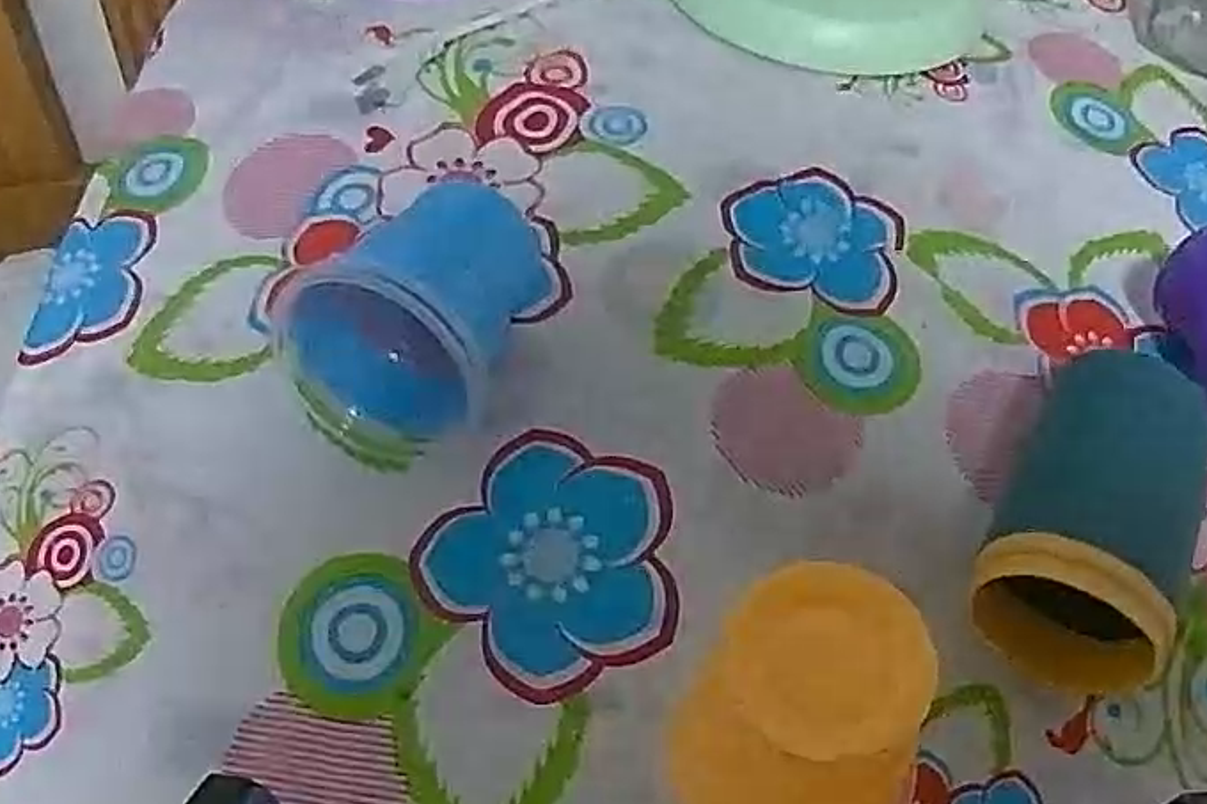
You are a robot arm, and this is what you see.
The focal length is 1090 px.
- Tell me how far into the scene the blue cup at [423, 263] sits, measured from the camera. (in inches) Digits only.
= 12.8
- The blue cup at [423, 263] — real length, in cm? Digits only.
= 9.5
